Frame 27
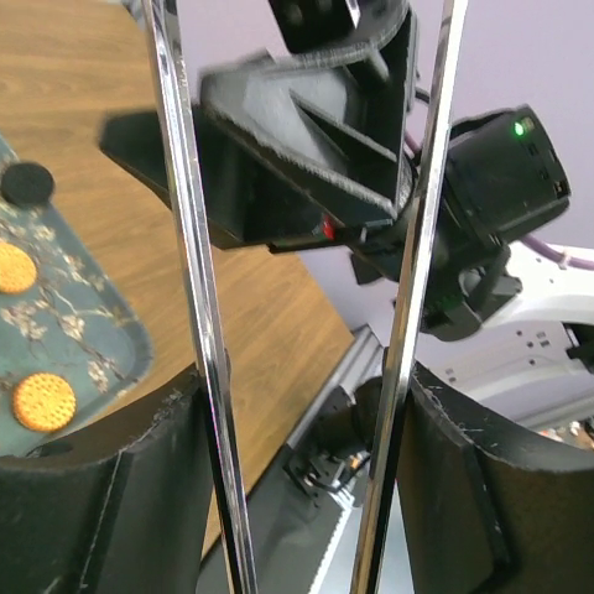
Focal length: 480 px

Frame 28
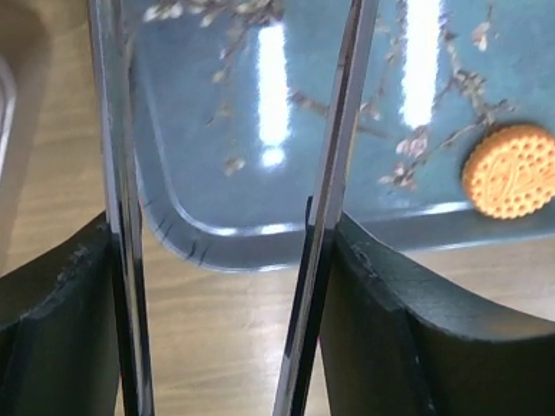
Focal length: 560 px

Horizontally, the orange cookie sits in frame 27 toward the left.
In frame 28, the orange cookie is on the right.
